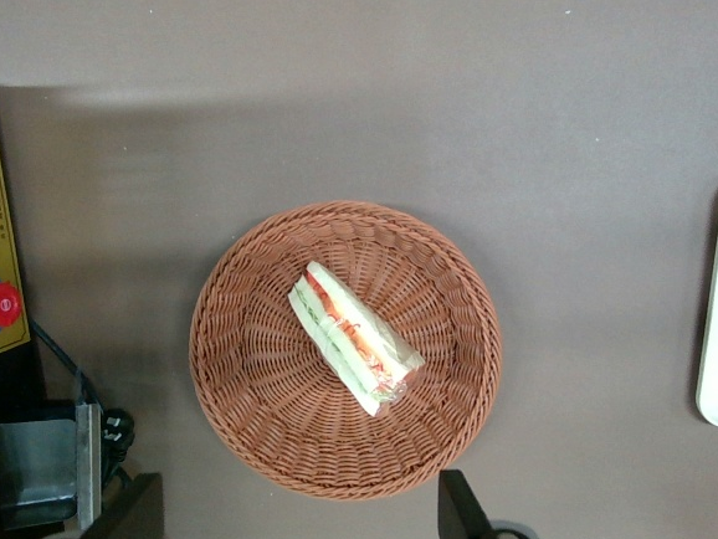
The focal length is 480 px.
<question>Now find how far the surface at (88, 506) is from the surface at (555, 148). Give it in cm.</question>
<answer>Approx. 56.0 cm.</answer>
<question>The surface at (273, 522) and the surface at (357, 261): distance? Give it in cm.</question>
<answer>Approx. 31.7 cm.</answer>
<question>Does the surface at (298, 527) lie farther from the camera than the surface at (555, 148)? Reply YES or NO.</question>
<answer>YES.</answer>
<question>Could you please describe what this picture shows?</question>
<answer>A wrapped sandwich lies in a round woven basket on a plain grey surface, with some equipment partly visible at the edges.</answer>
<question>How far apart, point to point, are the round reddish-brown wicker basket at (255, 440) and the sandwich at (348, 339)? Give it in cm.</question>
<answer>Approx. 17.5 cm.</answer>
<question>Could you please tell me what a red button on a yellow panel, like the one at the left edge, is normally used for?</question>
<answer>Stopping a machine in an emergency.</answer>
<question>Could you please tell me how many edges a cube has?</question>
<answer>A cube has twelve edges.</answer>
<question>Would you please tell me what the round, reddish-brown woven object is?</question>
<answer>It is a wicker basket.</answer>
